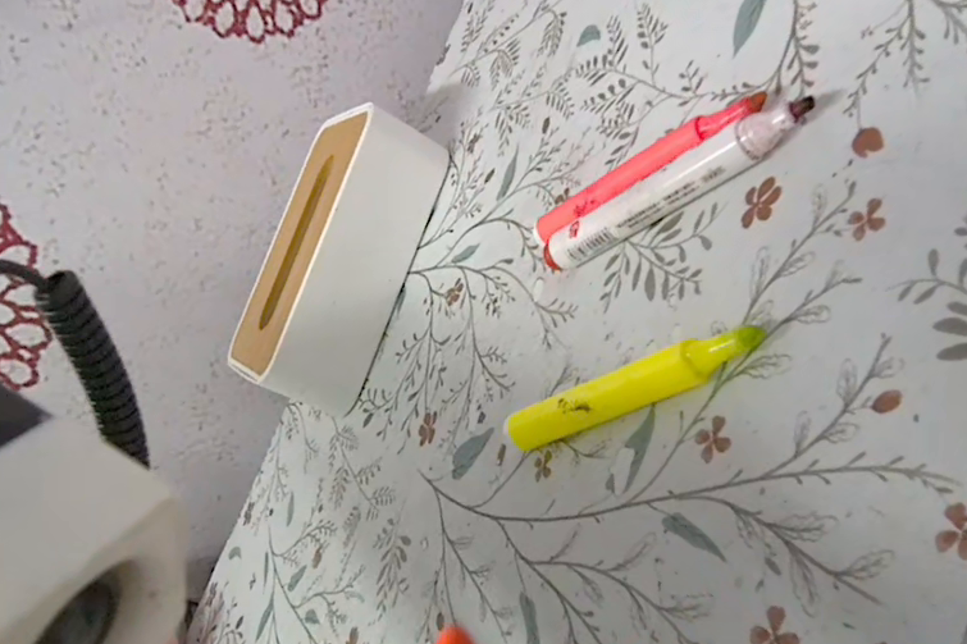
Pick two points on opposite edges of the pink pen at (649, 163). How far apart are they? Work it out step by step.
True size ≈ 10.6 cm
Edge pixels: (541, 238), (751, 93)
Size in pixels = √((751 - 541)² + (238 - 93)²) = 255 px
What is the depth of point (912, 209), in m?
0.239
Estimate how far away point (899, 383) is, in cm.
22.3
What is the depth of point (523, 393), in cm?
37.8
